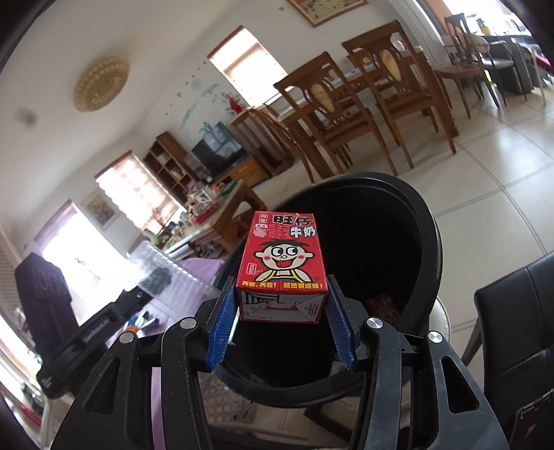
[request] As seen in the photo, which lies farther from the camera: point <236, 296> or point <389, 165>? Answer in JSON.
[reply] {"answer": "point <389, 165>"}
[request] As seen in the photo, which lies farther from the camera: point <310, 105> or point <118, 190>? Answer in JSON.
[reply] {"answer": "point <118, 190>"}
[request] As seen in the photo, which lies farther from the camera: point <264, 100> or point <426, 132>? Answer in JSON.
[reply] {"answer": "point <264, 100>"}
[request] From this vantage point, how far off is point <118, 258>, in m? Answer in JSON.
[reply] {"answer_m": 3.09}
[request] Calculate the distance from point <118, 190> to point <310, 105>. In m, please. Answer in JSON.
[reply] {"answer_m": 4.02}
